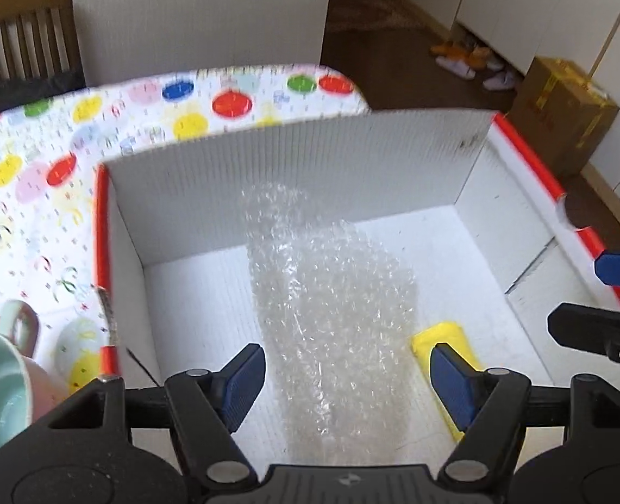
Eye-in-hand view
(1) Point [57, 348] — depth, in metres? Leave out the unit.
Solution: 0.248
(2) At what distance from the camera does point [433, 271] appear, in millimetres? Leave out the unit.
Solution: 313
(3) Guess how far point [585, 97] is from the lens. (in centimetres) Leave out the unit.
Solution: 122.6
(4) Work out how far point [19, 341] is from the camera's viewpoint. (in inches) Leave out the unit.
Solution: 7.5
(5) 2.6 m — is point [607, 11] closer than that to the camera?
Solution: yes
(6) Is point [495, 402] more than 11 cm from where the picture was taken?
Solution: no
